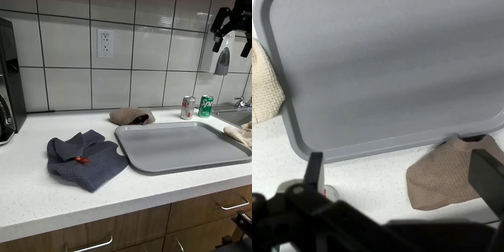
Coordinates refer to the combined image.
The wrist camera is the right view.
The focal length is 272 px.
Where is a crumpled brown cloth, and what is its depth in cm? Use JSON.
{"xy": [439, 178], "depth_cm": 50.5}
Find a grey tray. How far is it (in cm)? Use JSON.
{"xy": [403, 75], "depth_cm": 44.6}
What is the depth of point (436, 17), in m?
0.41
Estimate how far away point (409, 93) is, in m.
0.46
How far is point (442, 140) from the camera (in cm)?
50.0
